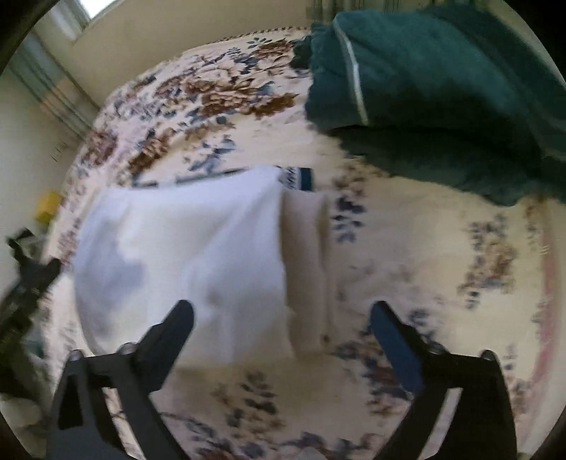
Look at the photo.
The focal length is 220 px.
The floral blanket at (424, 247) appears at a camera distance of 362 millimeters.
The surface at (272, 203) lies at roughly 216 millimeters from the camera.
The camera is separated from the surface at (205, 73) by 584 millimeters.
The depth of the surface at (177, 164) is 480 millimeters.
